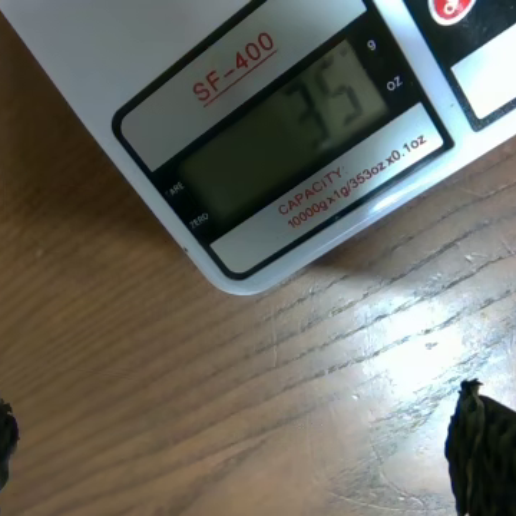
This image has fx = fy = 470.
Q1. Given the location of the display at pixel <327, 105>, what camera-frame translation (left/right, up/down, forward/back) would bring the scale at pixel <280, 113> to it? No need to be exact.
A1. 0.01 m to the right; 0.00 m up; 0.00 m back

Q2. Is the display at pixel <327, 105> too wide for a 0.03 m grip? True or false?
A2. false

